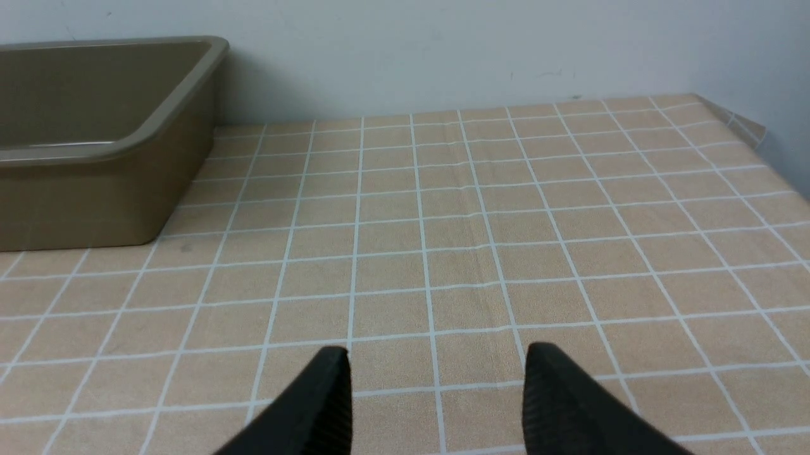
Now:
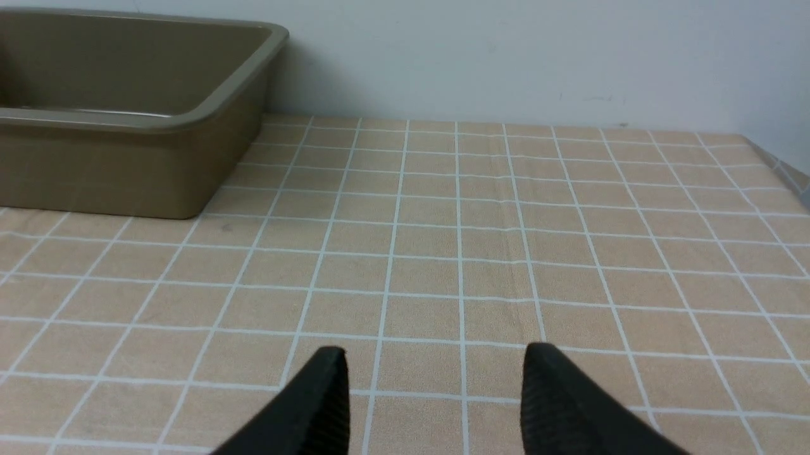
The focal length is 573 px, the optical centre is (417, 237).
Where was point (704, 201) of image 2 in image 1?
[661, 163]
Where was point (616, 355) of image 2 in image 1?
[584, 326]
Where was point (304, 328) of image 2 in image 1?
[271, 340]
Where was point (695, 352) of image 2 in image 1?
[662, 314]
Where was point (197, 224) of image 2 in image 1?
[156, 247]
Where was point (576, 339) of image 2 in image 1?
[544, 316]
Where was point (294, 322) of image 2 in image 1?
[261, 335]
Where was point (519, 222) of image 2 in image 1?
[480, 207]
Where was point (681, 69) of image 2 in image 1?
[625, 35]
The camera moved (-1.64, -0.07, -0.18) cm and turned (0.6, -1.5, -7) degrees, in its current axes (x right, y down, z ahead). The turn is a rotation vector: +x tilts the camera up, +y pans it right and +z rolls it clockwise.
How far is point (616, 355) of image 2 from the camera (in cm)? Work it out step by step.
Match in image 1: (584, 326)
Lens distortion: small
With the camera's turn undone = (584, 326) rotated by (-0.6, 1.5, 7) degrees = (588, 354)
Disparity in x = 588 - 616 = -28 px
Pixels from centre = 588 - 417 = 171 px
Depth = (focal length × move right - pixels from centre × move ahead) / disparity = (573 × (-1.64) - 171 × (-0.18)) / (-28) = (-939.72 - (-30.78)) / (-28) = -908.94 / (-28) = 32.5 cm
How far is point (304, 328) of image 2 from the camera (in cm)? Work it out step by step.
Match in image 1: (271, 340)
Lens distortion: small
With the camera's turn undone = (271, 340) rotated by (-0.6, 1.5, 7) degrees = (275, 328)
Disparity in x = 275 - 304 = -29 px
Pixels from centre = 275 - 417 = -142 px
Depth = (focal length × move right - pixels from centre × move ahead) / disparity = (573 × (-1.64) - (-142) × (-0.18)) / (-29) = (-939.72 - 25.56) / (-29) = -965.28 / (-29) = 33.3 cm
